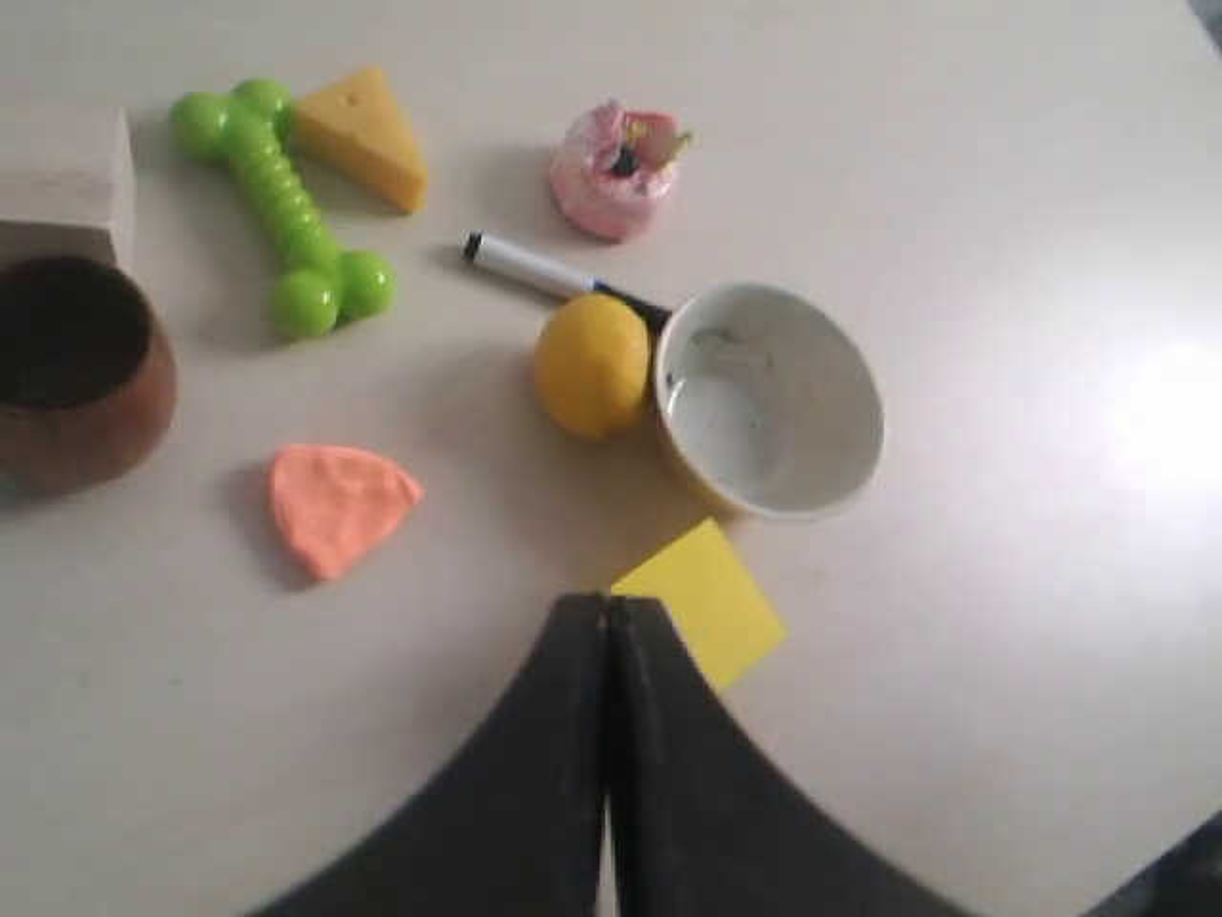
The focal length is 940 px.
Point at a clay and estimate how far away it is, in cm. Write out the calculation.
Position in the image: (340, 497)
Edges: (285, 448), (379, 543)
Apparent size = √((379 - 285)² + (543 - 448)²) = 134 px
Actual size ≈ 5.8 cm
Depth = focal length × actual size / apparent size = 940 × 5.8 / 134 = 40.7 cm
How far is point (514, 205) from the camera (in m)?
0.518
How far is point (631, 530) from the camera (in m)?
0.465
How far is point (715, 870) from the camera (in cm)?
6.3
